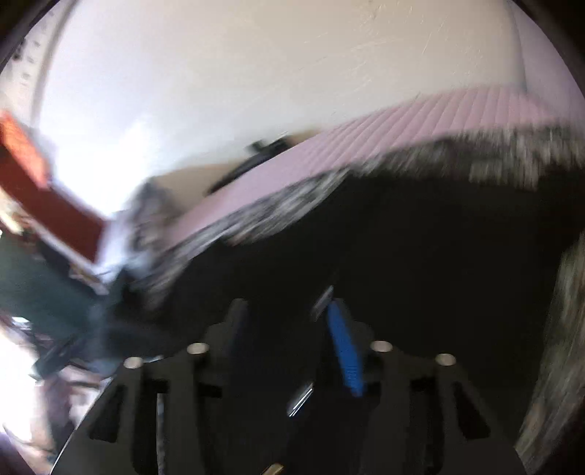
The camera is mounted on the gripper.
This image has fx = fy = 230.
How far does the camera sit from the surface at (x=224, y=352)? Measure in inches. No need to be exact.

Roughly 3 in

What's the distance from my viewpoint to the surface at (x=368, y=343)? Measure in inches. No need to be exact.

Roughly 3 in

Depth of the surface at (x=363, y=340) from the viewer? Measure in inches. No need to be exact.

Roughly 3 in

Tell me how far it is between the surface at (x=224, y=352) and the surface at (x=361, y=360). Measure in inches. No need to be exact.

Roughly 2 in

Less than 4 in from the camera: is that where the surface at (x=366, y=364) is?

Yes

